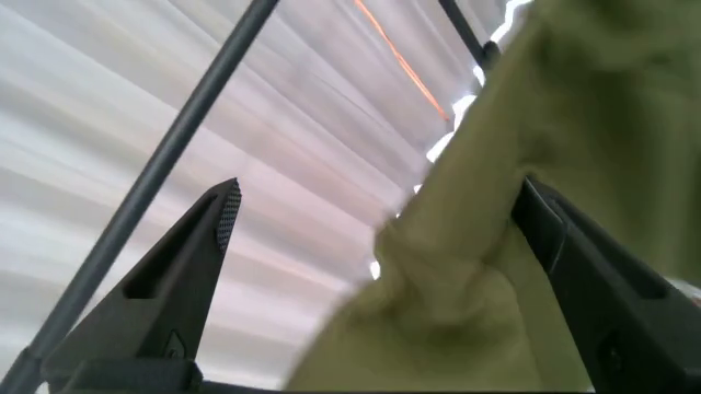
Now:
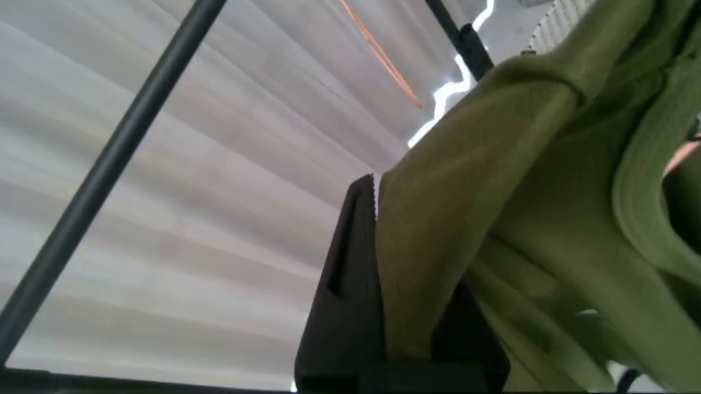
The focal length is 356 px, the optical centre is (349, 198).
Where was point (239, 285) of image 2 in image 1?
[259, 290]
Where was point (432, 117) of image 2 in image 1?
[451, 129]
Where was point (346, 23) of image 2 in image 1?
[369, 38]
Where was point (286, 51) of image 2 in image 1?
[311, 65]
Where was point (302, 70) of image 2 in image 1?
[326, 83]
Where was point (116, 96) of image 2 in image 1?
[152, 107]
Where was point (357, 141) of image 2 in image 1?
[377, 152]
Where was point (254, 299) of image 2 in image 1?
[273, 304]
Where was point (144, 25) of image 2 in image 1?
[179, 40]
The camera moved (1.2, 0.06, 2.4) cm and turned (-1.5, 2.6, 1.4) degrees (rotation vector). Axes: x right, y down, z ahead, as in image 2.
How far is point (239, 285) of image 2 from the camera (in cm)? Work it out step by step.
In image 1: (259, 290)
Lens distortion: small
With the camera's turn undone = (259, 290) rotated by (1.5, -2.6, -1.4) degrees = (244, 284)
Parallax in x = 244 − 239 = 5 px, too small to triangulate
Depth ≈ 118.3 cm
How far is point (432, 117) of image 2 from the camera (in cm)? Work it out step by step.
In image 1: (451, 129)
Lens distortion: small
With the camera's turn undone = (451, 129) rotated by (1.5, -2.6, -1.4) degrees = (432, 118)
Parallax in y = 118 − 117 = 1 px, too small to triangulate
Depth ≈ 159.6 cm
